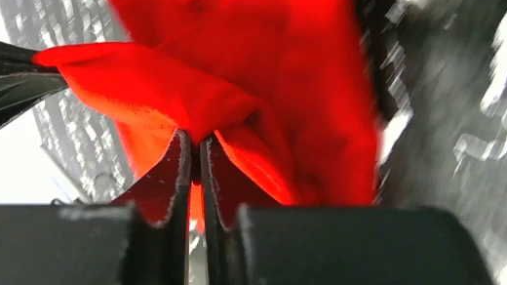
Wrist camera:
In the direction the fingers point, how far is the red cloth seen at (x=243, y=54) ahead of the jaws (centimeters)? 6.8 cm
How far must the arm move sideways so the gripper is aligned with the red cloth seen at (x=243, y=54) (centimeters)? right 2.5 cm
